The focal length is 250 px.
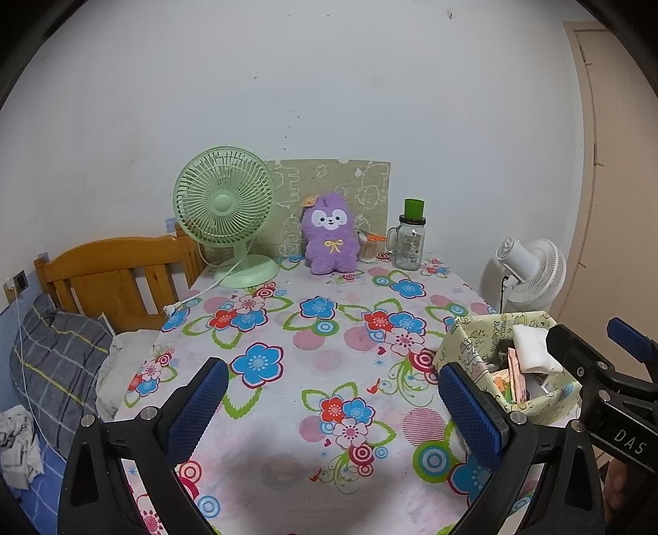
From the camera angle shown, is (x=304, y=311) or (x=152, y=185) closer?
(x=304, y=311)

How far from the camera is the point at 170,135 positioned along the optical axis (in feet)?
1.70

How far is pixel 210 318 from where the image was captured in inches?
18.16

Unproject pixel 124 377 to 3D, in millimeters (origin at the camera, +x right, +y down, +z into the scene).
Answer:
(-441, 190, 378)

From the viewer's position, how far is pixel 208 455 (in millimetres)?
220

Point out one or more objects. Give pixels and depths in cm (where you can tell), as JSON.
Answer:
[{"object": "green fan", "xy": [223, 206], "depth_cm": 43.8}, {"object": "glass jar", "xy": [409, 243]}, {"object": "purple plush toy", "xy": [329, 239], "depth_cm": 61.4}, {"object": "flowered bench", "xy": [312, 329], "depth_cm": 43.9}]

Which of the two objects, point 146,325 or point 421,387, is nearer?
point 421,387

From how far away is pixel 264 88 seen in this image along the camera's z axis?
50.9cm

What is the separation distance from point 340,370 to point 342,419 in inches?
3.38

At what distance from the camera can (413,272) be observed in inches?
25.56

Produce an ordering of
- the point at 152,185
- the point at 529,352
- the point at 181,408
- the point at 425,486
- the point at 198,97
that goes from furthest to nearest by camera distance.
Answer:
the point at 152,185, the point at 198,97, the point at 529,352, the point at 425,486, the point at 181,408

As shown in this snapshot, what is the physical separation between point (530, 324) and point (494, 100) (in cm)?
79.0

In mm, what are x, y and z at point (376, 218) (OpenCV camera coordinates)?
(132, -207, 733)

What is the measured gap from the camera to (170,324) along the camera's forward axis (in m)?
0.43

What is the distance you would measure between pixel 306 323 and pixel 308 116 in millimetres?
538

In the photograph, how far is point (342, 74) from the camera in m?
0.51

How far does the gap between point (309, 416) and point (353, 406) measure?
0.06m

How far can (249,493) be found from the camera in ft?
0.61
